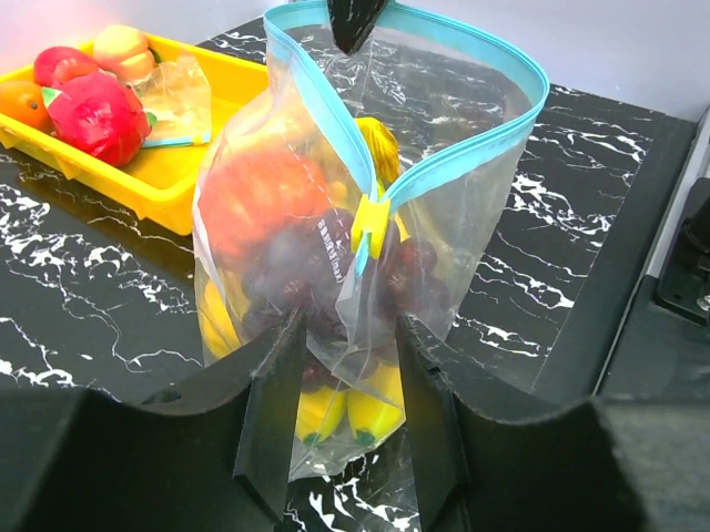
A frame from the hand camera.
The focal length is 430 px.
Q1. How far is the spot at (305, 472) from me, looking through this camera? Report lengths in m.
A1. 0.251 m

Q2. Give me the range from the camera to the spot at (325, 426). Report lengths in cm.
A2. 21.3 cm

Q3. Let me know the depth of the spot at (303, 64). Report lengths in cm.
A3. 16.5 cm

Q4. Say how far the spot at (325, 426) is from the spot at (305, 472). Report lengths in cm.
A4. 5.8 cm

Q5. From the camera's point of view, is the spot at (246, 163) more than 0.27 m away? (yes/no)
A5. no

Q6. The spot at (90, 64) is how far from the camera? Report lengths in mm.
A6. 541 mm

